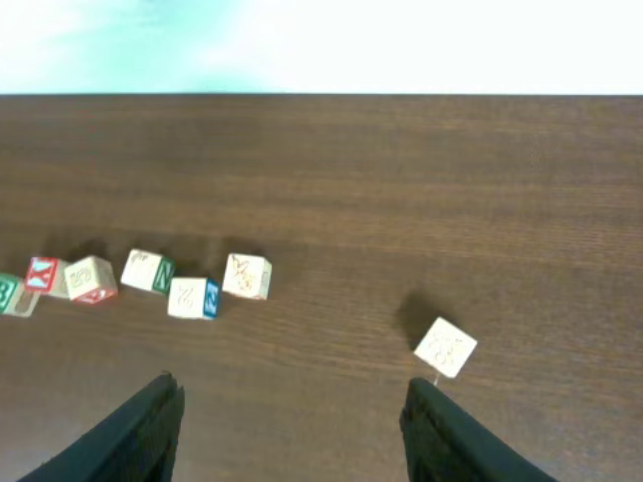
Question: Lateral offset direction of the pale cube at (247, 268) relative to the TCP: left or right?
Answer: left

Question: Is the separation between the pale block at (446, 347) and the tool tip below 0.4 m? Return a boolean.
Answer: true

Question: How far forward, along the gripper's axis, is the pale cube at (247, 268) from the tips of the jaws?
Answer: roughly 0.233 m

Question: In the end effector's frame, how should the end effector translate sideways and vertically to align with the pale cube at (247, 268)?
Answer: left 0.035 m, then down 0.093 m

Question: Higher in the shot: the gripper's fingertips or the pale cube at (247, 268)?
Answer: the pale cube at (247, 268)

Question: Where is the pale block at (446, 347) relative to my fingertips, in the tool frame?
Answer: right 0.108 m, then down 0.121 m, then forward 0.171 m

